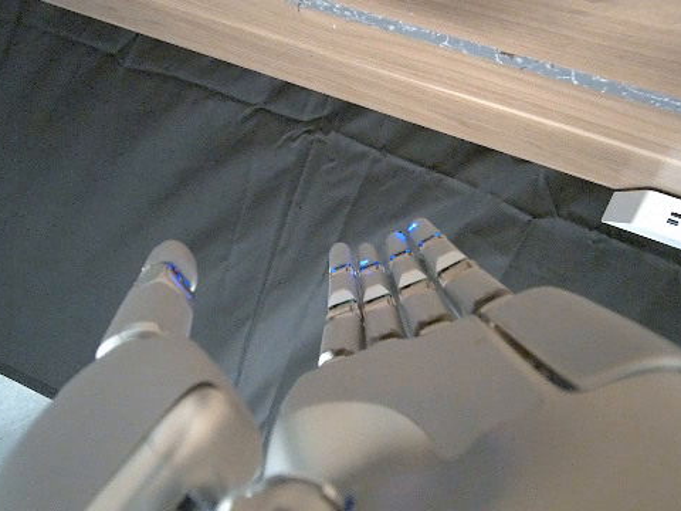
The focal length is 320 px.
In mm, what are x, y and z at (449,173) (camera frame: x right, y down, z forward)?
(184, -126, 539)

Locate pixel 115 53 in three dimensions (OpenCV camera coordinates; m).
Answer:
(-0.435, -0.359, 0.617)

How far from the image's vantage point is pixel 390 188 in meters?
0.562

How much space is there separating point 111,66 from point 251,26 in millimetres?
445

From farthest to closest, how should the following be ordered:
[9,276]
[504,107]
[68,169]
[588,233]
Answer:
[9,276] → [68,169] → [588,233] → [504,107]

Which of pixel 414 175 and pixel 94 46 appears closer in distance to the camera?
pixel 414 175

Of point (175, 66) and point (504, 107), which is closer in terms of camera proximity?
point (504, 107)

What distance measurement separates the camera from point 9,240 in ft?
2.456

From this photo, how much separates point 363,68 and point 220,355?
58.5 cm

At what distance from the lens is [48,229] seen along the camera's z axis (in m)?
0.717

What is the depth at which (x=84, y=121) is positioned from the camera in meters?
0.653

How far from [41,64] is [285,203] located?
0.586 m

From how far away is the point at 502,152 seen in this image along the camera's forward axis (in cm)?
50.0

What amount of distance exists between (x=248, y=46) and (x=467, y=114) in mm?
303

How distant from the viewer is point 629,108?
250mm

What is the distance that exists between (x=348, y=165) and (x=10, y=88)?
29.99 inches

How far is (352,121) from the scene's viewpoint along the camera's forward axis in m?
0.557

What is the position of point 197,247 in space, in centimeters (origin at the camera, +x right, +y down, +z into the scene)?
(-29.6, -1.4, 65.4)

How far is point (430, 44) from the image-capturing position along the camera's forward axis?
0.264m

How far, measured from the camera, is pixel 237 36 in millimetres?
413

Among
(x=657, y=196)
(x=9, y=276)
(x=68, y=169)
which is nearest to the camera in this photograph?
(x=657, y=196)

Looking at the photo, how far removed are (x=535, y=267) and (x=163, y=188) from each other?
28.09 inches

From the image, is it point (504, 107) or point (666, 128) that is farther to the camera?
point (504, 107)
